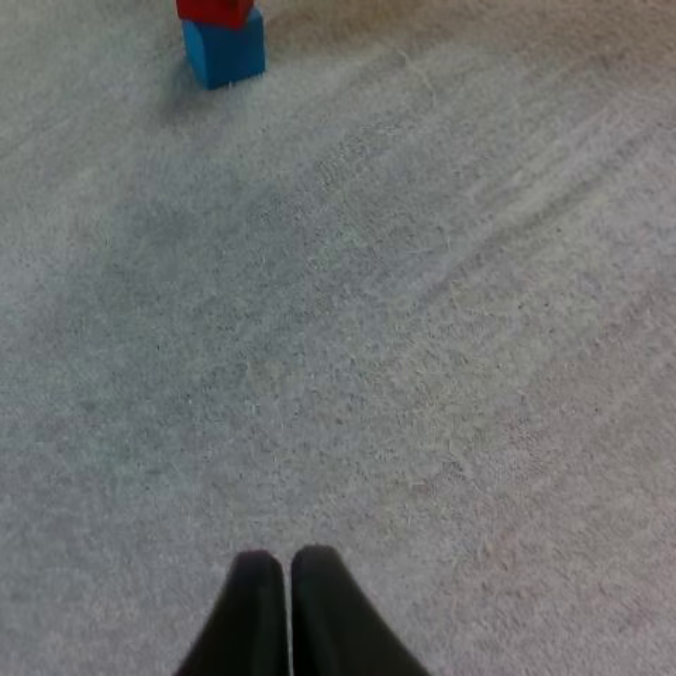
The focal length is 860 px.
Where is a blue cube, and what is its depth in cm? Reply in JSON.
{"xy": [227, 51], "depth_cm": 51.0}
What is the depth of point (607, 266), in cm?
44.0
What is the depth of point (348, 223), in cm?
46.7
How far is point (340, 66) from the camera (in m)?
0.53
